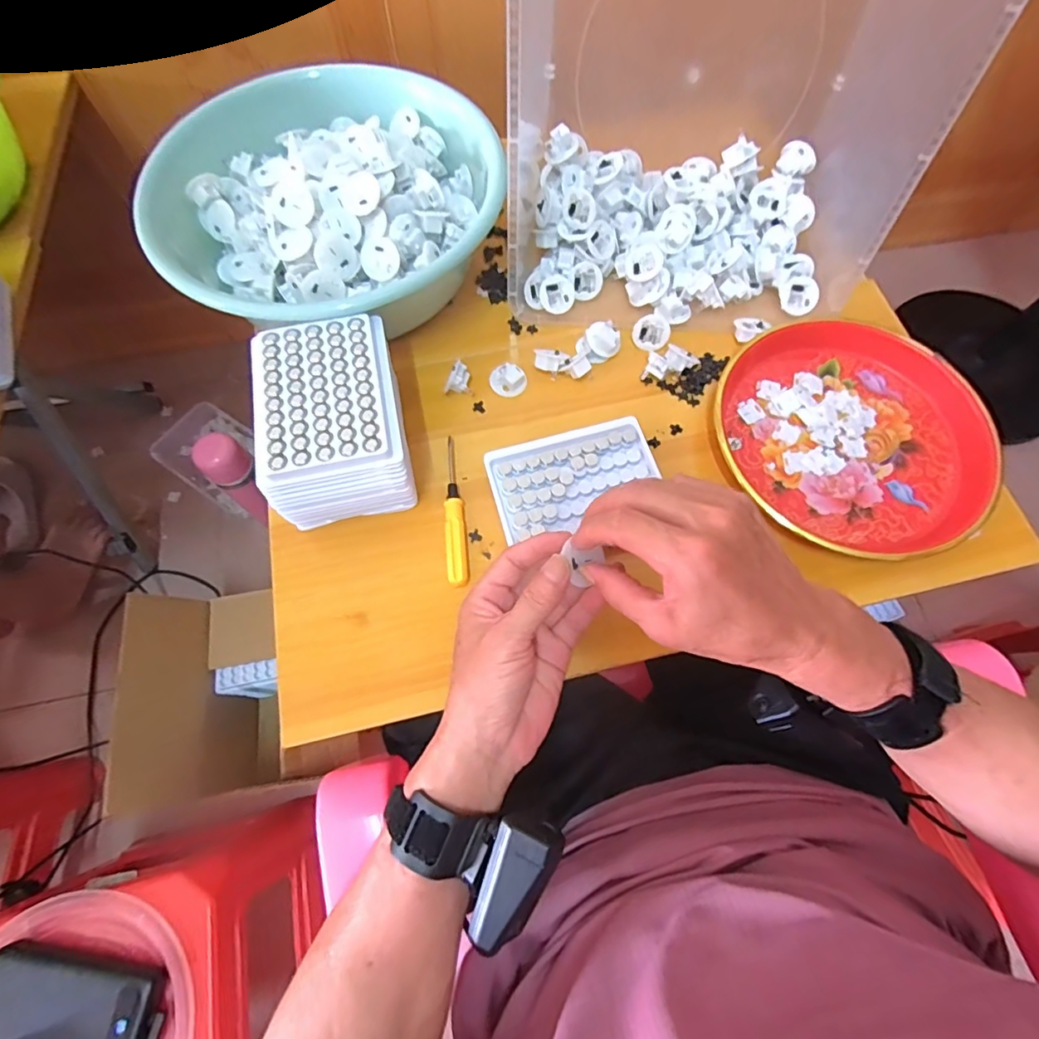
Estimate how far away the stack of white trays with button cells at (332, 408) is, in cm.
40.1
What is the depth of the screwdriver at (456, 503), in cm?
41.8
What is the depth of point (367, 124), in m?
0.404
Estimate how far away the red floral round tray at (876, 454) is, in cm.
44.3
